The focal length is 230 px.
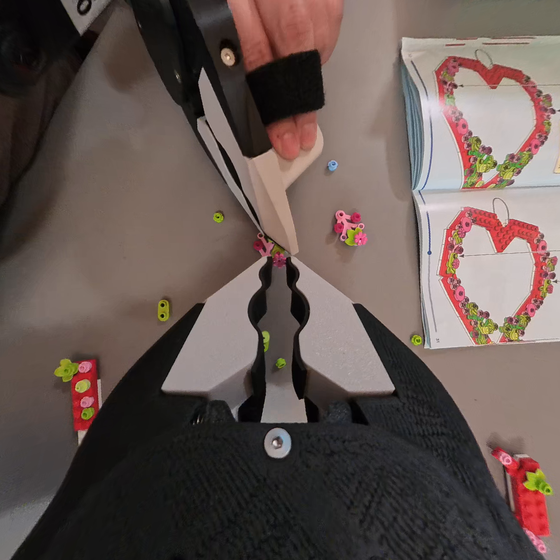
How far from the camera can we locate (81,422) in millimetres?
167

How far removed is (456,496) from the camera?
0.043 metres

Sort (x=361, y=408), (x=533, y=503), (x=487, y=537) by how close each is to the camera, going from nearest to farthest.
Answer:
1. (x=487, y=537)
2. (x=361, y=408)
3. (x=533, y=503)

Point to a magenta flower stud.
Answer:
(278, 260)

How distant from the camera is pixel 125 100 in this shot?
0.612 feet

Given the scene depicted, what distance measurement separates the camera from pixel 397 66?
0.193 metres

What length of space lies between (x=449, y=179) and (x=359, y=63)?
0.120 m

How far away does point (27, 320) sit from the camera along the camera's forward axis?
6.95 inches

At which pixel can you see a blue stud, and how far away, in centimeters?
[332, 165], 18.4 centimeters

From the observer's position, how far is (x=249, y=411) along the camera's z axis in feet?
0.583

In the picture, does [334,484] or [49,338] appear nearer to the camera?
[334,484]

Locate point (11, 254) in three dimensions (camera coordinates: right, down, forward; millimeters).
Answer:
(-204, -19, 178)

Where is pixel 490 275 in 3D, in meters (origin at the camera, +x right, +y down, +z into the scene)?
(0.164, -0.003, 0.183)

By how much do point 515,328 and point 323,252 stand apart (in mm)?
162

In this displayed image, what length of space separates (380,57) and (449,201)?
132mm

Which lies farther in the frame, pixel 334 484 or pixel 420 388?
pixel 420 388

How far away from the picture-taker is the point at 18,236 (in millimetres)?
179

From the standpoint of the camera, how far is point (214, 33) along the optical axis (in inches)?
3.46

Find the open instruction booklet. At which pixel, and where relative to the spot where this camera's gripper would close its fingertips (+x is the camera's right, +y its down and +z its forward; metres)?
(484, 212), offset (0.158, -0.039, 0.028)

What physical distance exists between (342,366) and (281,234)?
9.3cm
